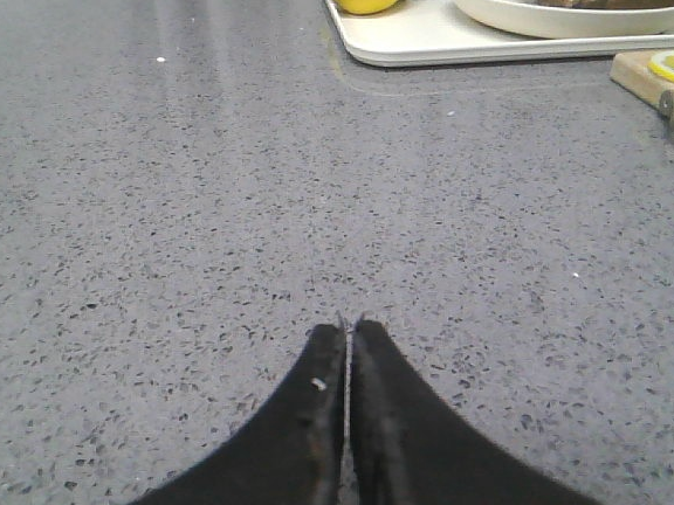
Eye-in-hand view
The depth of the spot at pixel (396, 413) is 0.083 meters.
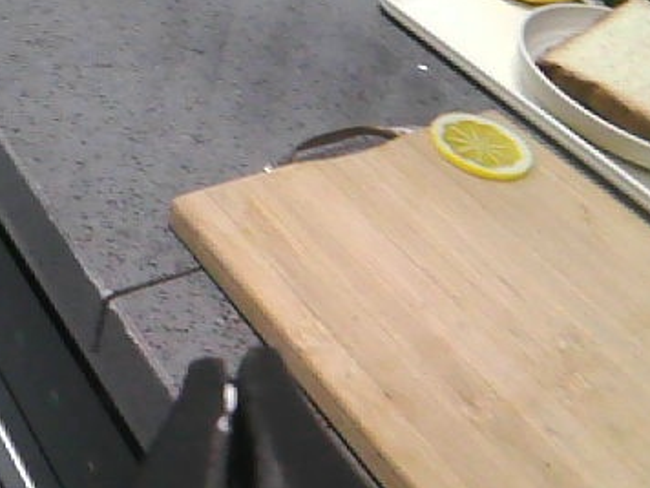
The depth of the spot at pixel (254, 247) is 0.406 meters.
